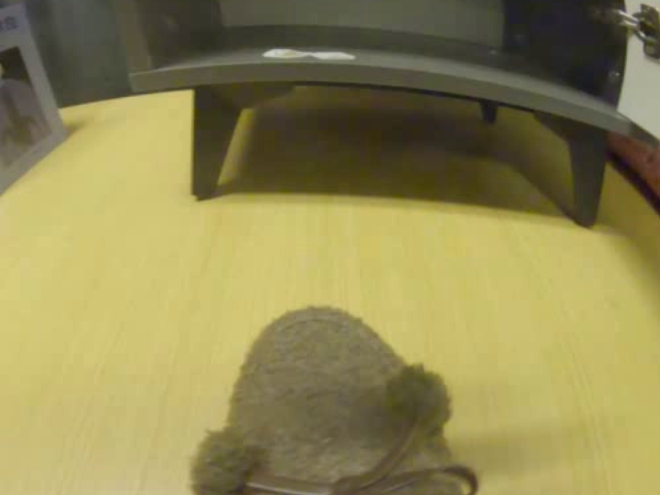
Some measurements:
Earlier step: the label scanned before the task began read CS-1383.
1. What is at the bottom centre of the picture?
A fuzzy brown item with pom-poms
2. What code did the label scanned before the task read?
The scanned label read CS-1383.
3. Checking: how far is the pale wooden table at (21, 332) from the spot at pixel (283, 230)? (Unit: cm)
Around 19.6 centimetres
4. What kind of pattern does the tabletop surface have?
Light wood grain
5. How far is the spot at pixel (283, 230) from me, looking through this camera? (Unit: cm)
Around 30.9 centimetres
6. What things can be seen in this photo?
A fuzzy brown item with pom-poms, a dark grey stand with legs, a printed picture or card, and a bit of metal chain are in view on or around a pale wooden table.
